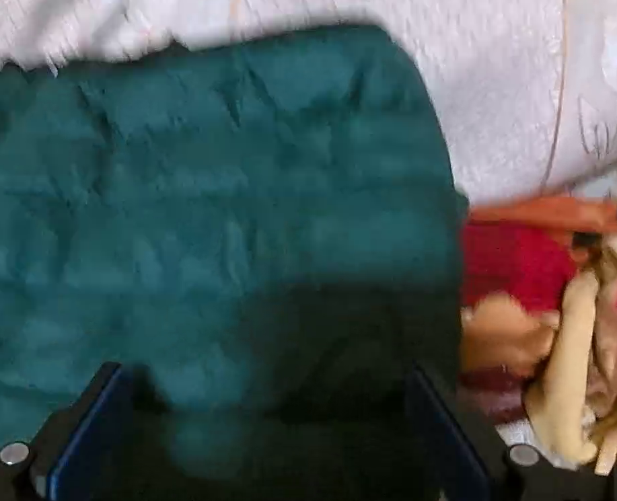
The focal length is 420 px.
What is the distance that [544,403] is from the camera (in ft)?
0.615

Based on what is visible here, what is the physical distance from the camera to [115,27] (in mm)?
243

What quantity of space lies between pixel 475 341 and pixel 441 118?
0.440 ft

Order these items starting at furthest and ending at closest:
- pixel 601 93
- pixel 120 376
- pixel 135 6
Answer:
pixel 135 6 > pixel 601 93 > pixel 120 376

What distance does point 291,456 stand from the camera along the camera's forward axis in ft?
0.343

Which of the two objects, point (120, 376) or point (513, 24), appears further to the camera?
point (513, 24)

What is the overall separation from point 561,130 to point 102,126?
0.270m

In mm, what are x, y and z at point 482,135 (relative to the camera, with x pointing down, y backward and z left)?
(-71, -236, -110)

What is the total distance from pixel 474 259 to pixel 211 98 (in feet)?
0.580

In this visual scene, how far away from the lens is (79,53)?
0.241m

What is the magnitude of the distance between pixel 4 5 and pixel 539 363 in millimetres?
454

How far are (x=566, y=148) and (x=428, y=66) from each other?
4.14 inches

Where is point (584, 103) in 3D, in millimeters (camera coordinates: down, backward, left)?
(-95, -213, -182)

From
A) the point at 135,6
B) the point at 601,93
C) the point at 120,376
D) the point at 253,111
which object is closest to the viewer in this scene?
the point at 120,376

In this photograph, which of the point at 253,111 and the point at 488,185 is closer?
the point at 253,111

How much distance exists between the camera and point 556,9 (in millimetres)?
199

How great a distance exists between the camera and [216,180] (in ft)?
0.527

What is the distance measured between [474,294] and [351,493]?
0.160m

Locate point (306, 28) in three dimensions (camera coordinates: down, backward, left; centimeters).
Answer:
(-14.0, -23.3, -0.2)

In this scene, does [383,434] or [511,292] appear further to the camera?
[511,292]

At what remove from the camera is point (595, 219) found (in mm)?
236

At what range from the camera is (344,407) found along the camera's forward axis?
0.114m

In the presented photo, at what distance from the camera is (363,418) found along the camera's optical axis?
0.372ft
